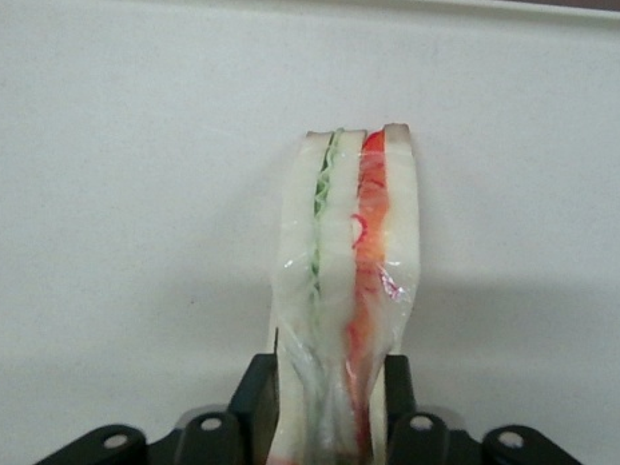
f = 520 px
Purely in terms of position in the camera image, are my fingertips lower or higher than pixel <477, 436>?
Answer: The fingertips are higher in the camera image.
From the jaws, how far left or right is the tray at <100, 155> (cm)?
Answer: 10 cm to the left to line up with the tray at <100, 155>.
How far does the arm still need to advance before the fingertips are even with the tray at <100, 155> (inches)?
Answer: 3 in or so.
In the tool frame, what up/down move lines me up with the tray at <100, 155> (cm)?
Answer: The gripper's vertical error to the tray at <100, 155>, expressed in its own frame, is 7 cm up.
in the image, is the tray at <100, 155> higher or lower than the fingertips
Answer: The tray at <100, 155> is higher in the image.
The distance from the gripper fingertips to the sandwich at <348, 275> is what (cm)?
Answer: The sandwich at <348, 275> is 3 cm away.
